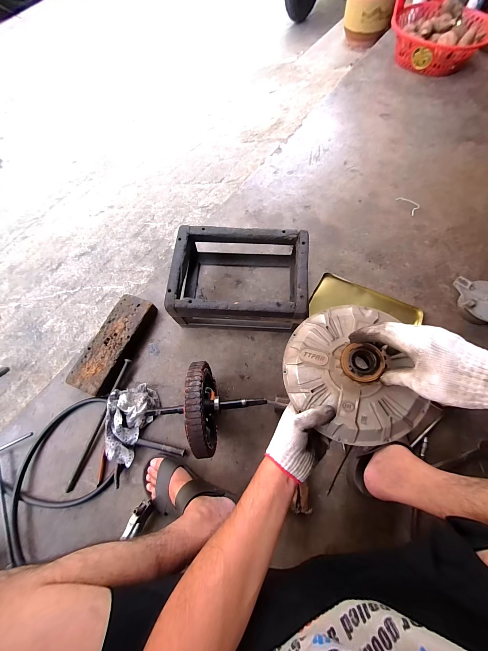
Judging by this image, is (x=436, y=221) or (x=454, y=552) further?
(x=436, y=221)

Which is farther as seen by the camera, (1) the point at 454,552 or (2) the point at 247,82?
(2) the point at 247,82

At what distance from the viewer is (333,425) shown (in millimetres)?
374

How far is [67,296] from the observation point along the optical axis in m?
0.862

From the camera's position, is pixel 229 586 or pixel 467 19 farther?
pixel 467 19

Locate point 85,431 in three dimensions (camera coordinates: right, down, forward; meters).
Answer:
(-0.417, 0.278, 0.658)

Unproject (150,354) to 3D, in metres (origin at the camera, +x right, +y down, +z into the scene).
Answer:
(-0.274, 0.086, 0.730)

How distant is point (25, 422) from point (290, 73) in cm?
193.6

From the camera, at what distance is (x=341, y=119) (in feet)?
3.541

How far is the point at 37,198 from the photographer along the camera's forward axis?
1.364 meters

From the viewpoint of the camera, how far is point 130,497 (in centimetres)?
60.6

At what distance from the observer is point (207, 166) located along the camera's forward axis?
1070 mm

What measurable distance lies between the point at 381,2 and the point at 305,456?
85.85 inches

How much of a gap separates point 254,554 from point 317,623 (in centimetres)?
10.3

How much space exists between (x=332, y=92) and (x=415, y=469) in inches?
59.63

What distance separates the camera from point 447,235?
32.88 inches

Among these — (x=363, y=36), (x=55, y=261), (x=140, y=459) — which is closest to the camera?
(x=140, y=459)

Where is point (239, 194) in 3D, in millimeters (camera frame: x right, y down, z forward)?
(-19, -492, 943)

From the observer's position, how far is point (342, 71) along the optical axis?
1.225 metres

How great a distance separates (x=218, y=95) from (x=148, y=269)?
1294mm

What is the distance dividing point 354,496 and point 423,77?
175.6 centimetres

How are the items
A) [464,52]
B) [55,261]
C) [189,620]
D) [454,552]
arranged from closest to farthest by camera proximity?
[189,620], [454,552], [55,261], [464,52]

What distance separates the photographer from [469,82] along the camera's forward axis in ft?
3.698
